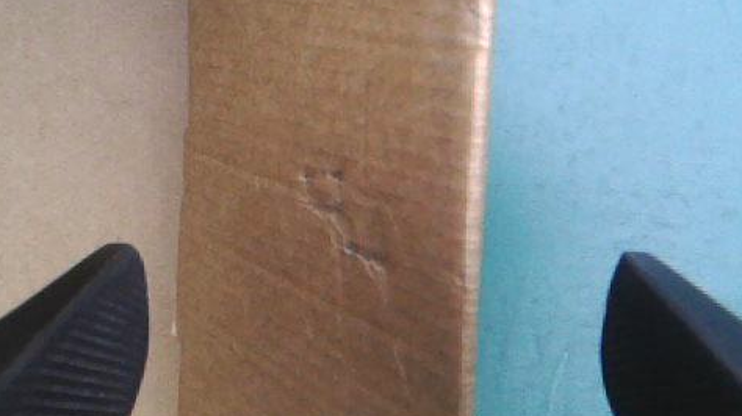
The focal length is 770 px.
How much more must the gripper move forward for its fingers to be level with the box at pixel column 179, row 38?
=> Approx. 13.6 centimetres
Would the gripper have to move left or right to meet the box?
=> Left
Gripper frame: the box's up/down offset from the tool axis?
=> 0.4 centimetres up
